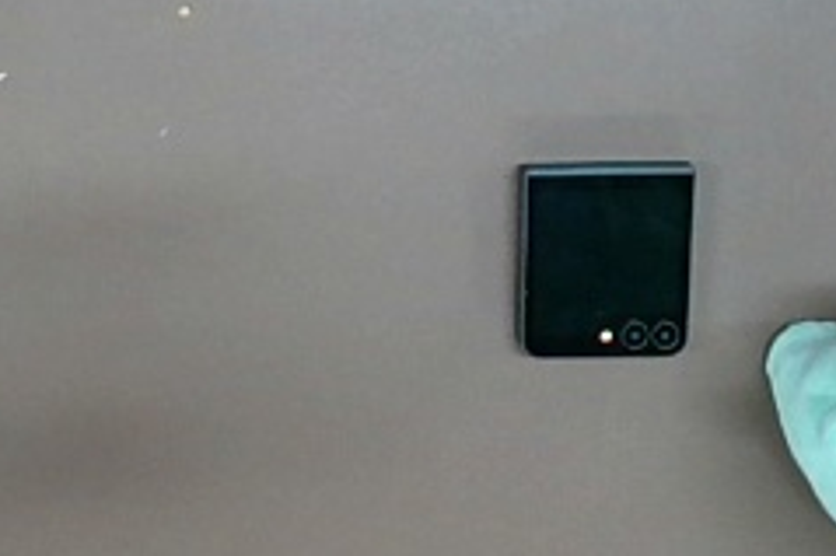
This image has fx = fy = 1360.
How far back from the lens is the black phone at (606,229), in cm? Around 57.5 centimeters.
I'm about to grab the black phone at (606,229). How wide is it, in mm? Around 73 millimeters.
